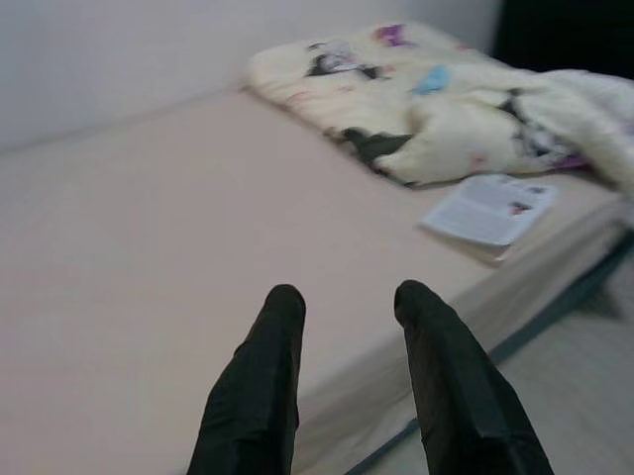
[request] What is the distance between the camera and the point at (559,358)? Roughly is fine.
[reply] 93 cm
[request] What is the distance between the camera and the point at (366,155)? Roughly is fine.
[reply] 75 cm
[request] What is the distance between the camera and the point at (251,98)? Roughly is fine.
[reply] 101 cm
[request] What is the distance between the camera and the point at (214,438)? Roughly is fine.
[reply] 6 cm
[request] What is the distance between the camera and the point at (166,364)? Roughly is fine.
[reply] 48 cm
